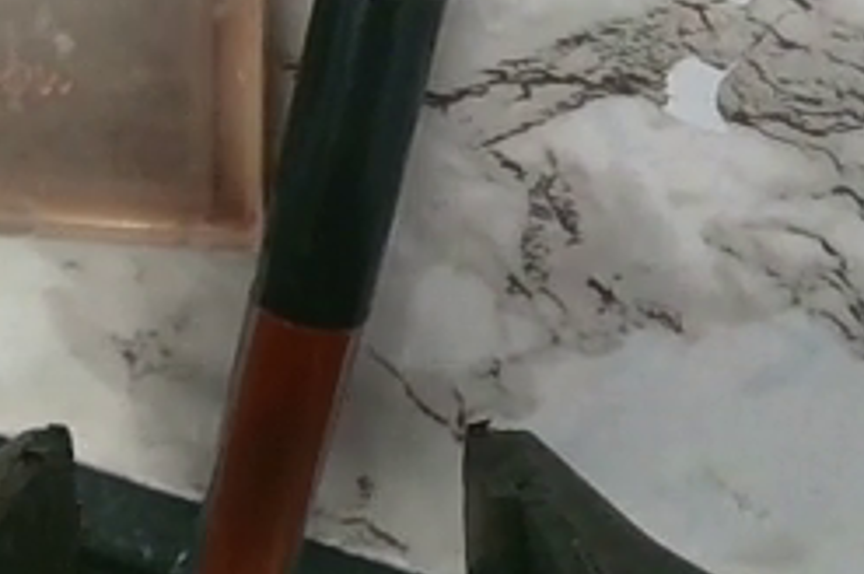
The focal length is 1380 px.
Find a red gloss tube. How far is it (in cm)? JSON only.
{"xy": [376, 15], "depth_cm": 13.7}
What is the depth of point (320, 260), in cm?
14.9
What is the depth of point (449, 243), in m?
0.159
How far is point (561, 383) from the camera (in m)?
0.165
